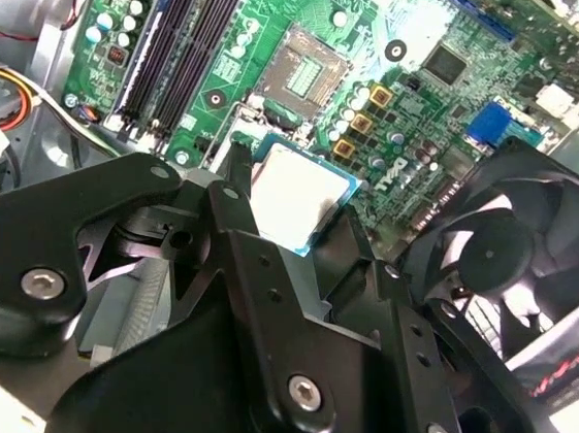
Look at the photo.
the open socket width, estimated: 4.1cm
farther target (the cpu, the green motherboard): the green motherboard
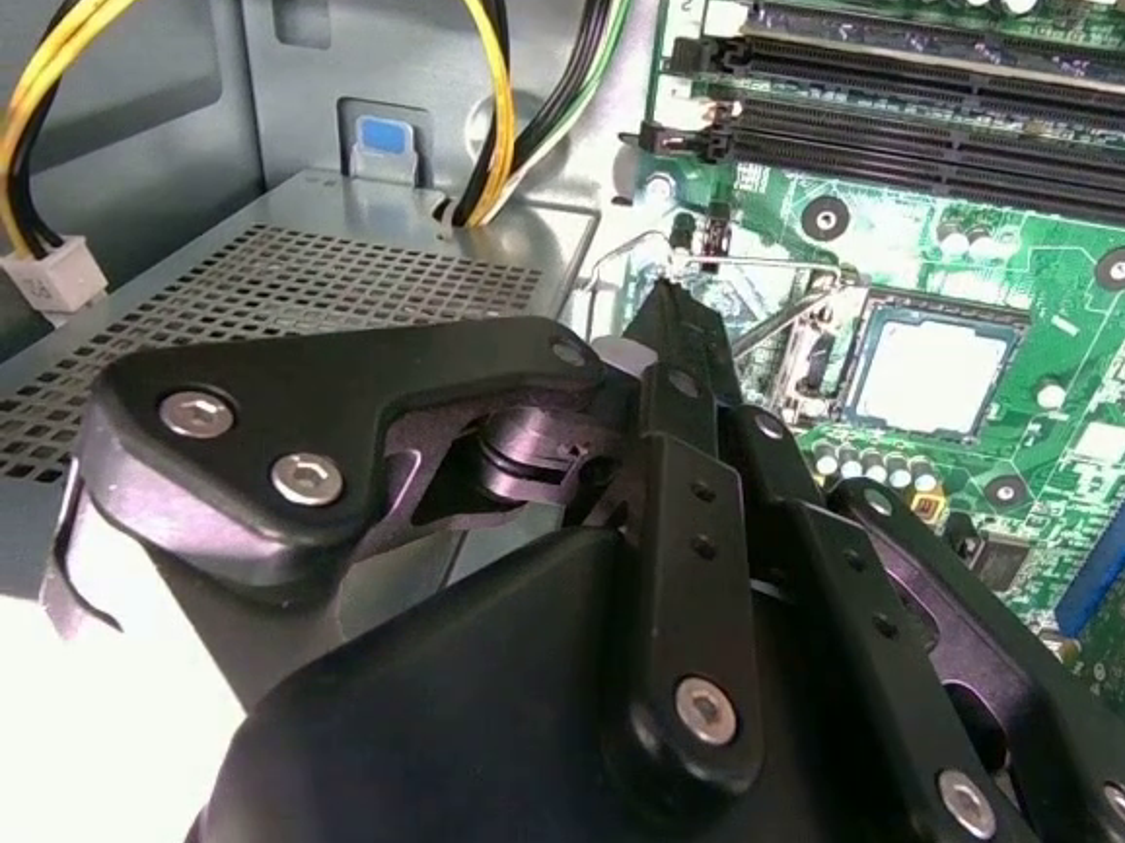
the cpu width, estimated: 3.8cm
